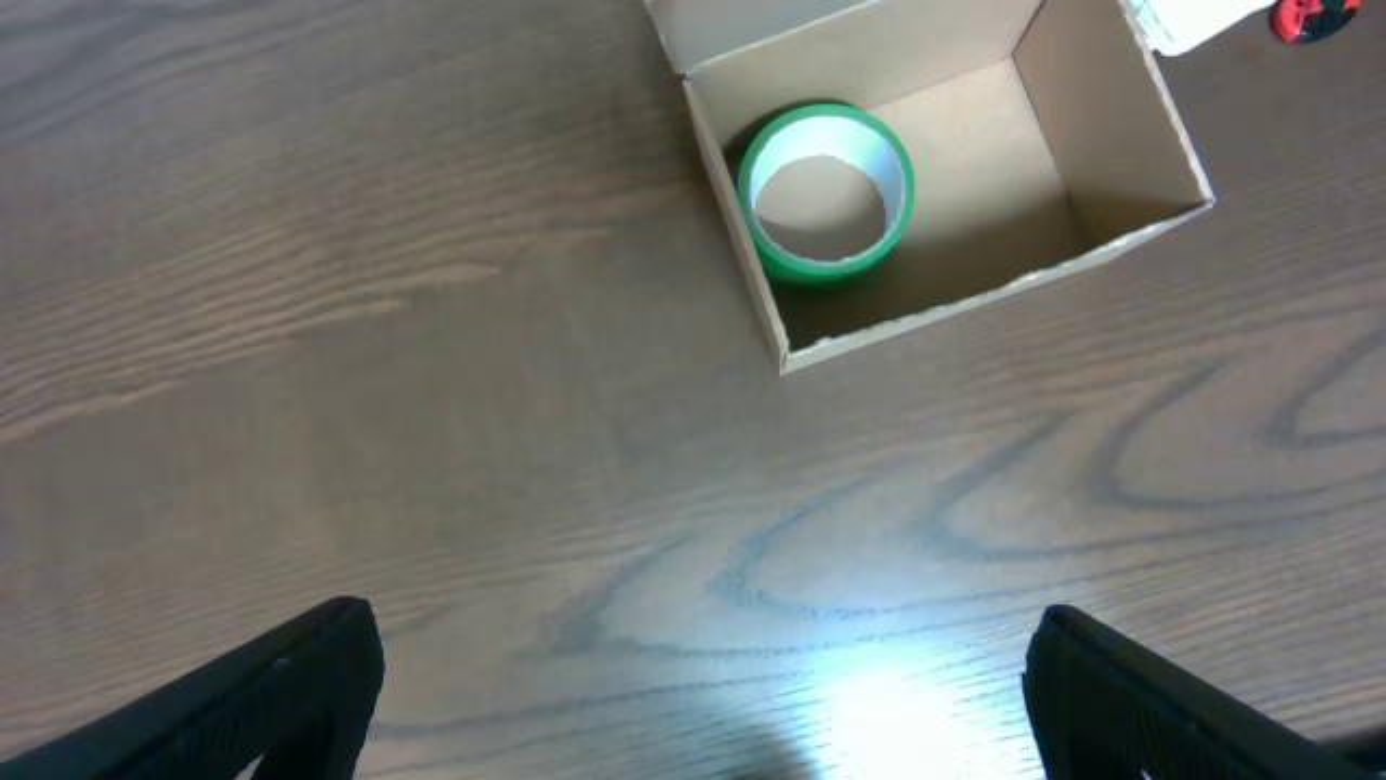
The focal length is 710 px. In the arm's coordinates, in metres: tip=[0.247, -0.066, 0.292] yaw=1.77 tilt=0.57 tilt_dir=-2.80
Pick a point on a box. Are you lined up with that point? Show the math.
Box: at (1012, 85)
Spot straight below the gripper: (743, 509)
Offset right in the image ≈ 0.154 m
Offset up in the image ≈ 0.241 m
Image right, in the arm's axes = (cos(yaw), sin(yaw)) = (cos(1.77), sin(1.77)) = (-0.198, 0.980)
Image up, in the arm's axes = (-sin(yaw), cos(yaw)) = (-0.980, -0.198)
Move = offset right × image right + offset up × image up = 0.154 × (-0.198, 0.980) + 0.241 × (-0.980, -0.198) = (-0.267, 0.103) m
Target = tip + move = (0.247, -0.066) + (-0.267, 0.103) = (-0.020, 0.037) m
Length of the move = √((-0.267)² + 0.103²) = 0.286 m
Lined up (within 0.02 m)? 0.286 ≥ 0.02, so no
